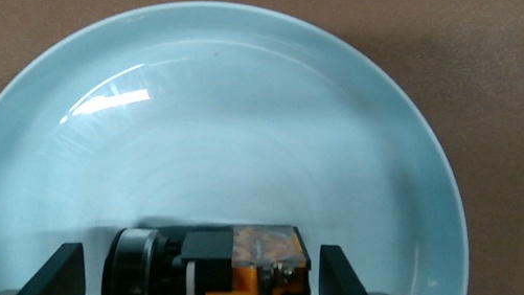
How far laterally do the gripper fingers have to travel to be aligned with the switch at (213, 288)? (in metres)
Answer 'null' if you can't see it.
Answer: 0.006 meters right
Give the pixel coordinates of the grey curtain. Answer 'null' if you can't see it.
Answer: null
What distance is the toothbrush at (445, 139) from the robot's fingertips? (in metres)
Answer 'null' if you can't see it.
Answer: null
